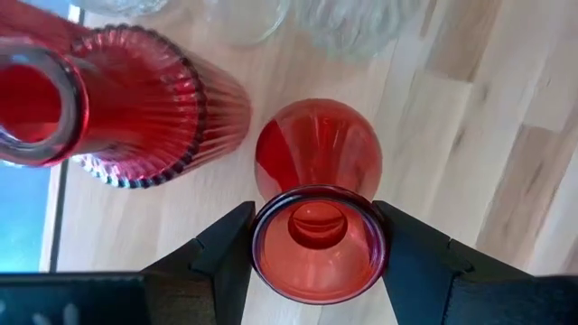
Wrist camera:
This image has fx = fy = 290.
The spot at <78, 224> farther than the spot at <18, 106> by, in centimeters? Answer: 13.7 cm
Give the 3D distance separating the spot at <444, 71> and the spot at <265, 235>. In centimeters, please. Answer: 19.9 cm
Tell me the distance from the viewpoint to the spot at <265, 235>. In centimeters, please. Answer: 8.9 cm
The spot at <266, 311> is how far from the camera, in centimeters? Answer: 20.7 cm
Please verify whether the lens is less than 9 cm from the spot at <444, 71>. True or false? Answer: false
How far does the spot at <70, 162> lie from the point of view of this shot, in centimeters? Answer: 19.8 cm
